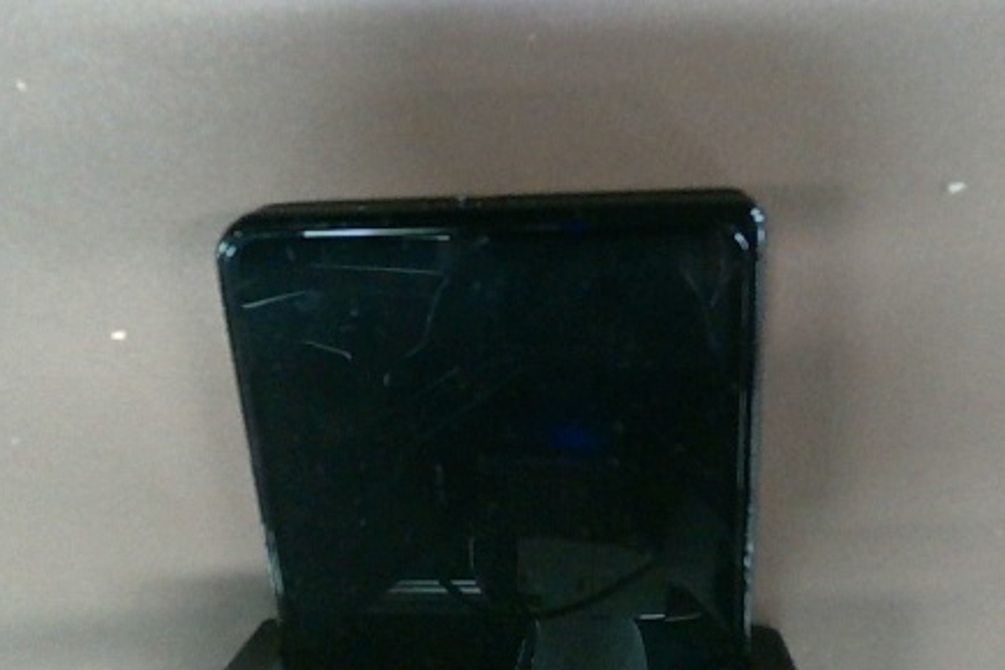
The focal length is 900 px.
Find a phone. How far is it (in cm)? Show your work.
Position in the image: (497, 391)
Edges: (269, 545), (752, 536)
Span in the image = √((752 − 269)² + (545 − 536)²) = 483 px
Real span ≈ 6.9 cm
Distance from the camera = focal length × real span / span in the image = 900 × 6.9 / 483 = 12.9 cm
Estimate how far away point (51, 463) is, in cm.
13.8
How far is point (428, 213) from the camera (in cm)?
11.4
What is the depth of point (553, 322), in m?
0.12
